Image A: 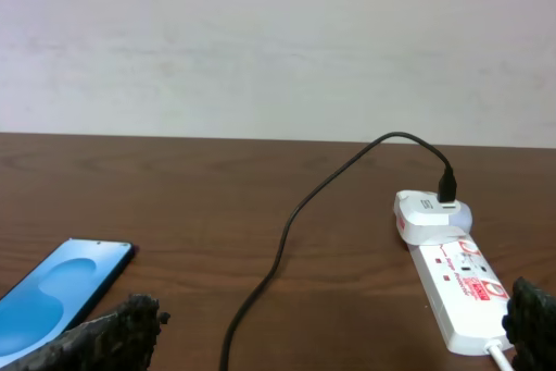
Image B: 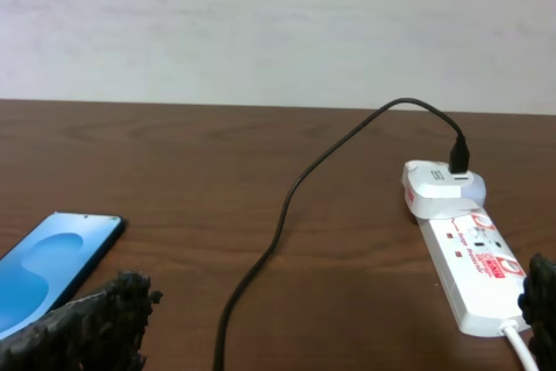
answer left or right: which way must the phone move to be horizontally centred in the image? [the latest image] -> right
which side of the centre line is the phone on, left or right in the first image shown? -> left
